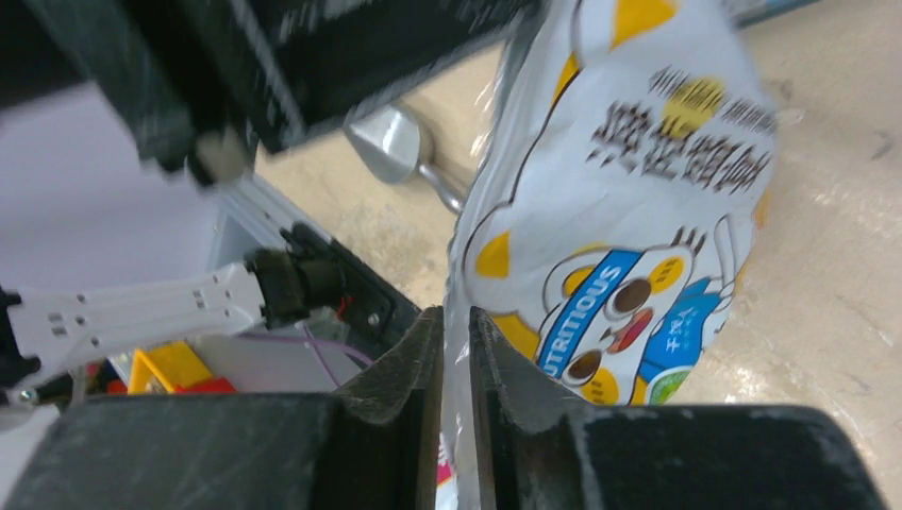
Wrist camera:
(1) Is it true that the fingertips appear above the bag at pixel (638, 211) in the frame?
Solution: no
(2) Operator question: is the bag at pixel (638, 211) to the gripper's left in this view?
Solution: no
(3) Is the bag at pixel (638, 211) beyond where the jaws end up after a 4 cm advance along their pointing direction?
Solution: yes
